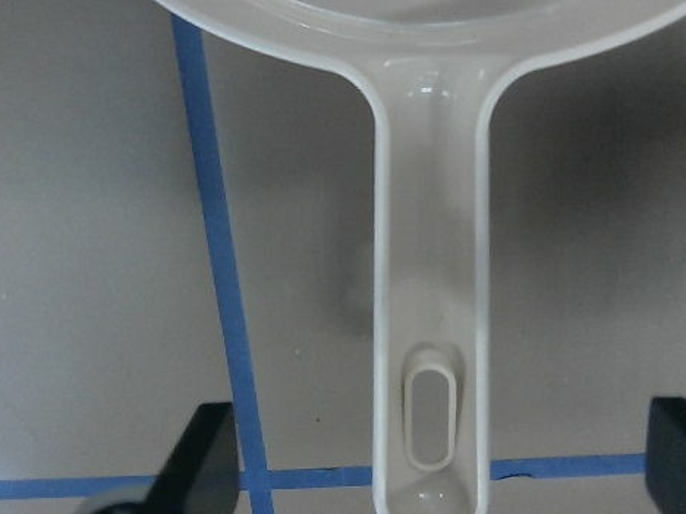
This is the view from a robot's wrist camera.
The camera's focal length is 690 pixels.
[request] please estimate depth for the surface at 648,220
[reply] Roughly 253 mm.
[request] For this photo, is the surface at 75,404 or the surface at 201,88 closer to the camera?
[reply] Going with the surface at 201,88.
[request] How far away does the surface at 673,457 sit from the point where this was shot?
[reply] 126 mm from the camera.
